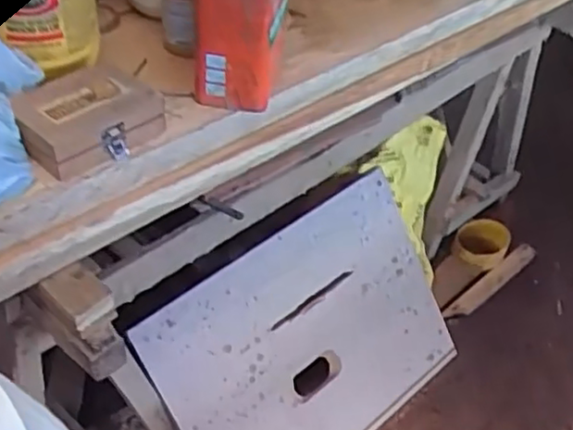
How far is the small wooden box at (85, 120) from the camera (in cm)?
84.5
